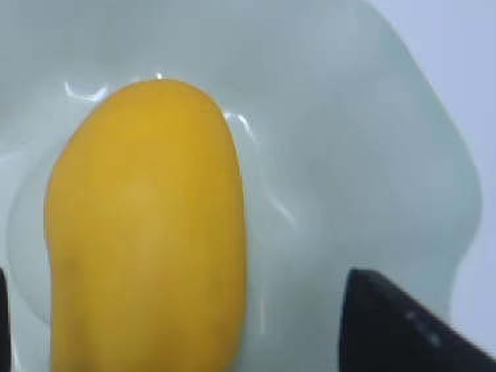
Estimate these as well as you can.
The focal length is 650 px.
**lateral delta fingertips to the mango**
0.3 inches to the left

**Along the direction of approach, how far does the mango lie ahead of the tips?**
2.8 inches

